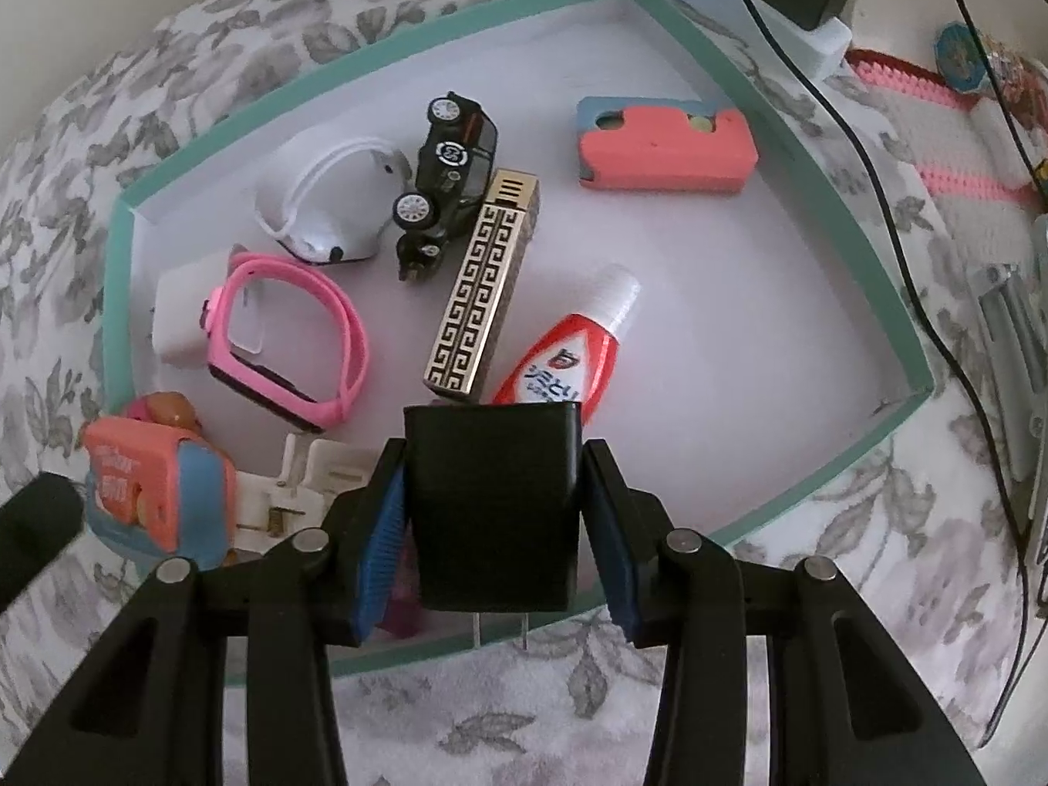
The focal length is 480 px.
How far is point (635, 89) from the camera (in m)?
0.19
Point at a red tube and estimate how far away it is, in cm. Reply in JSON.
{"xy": [571, 354], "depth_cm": 13.9}
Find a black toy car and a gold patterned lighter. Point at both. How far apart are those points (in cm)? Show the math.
Black toy car: at (448, 177), depth ≈ 15.4 cm
Gold patterned lighter: at (486, 295), depth ≈ 14.8 cm
Offset across the image ≈ 4.3 cm
Depth offset = 15.4 - 14.8 = 0.6 cm
Distance = √(offset across the image² + depth offset²) = √(4.3² + 0.6²) = 4.3 cm
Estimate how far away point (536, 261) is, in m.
0.17
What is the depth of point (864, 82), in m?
0.19
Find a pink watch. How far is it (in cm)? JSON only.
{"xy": [294, 335], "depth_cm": 17.7}
